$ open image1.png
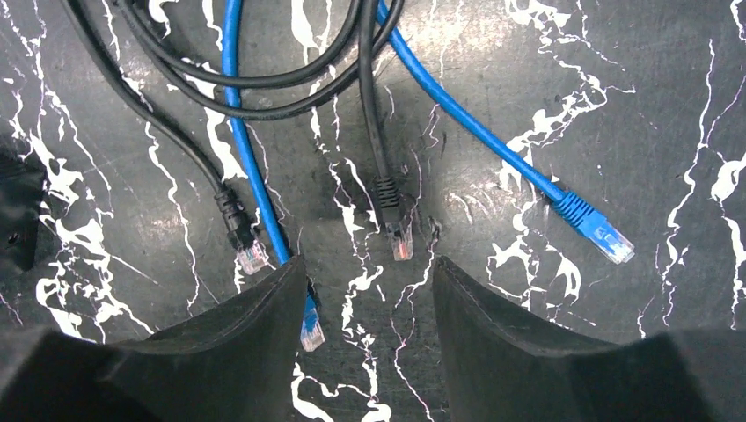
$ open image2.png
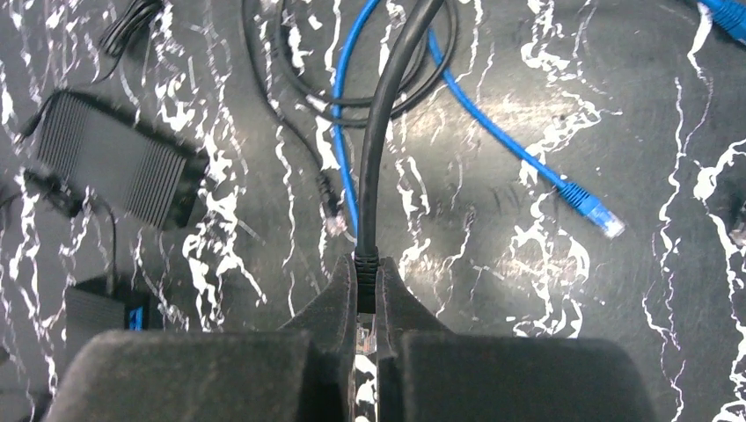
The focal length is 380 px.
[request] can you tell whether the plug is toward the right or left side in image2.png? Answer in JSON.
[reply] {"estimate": "right"}
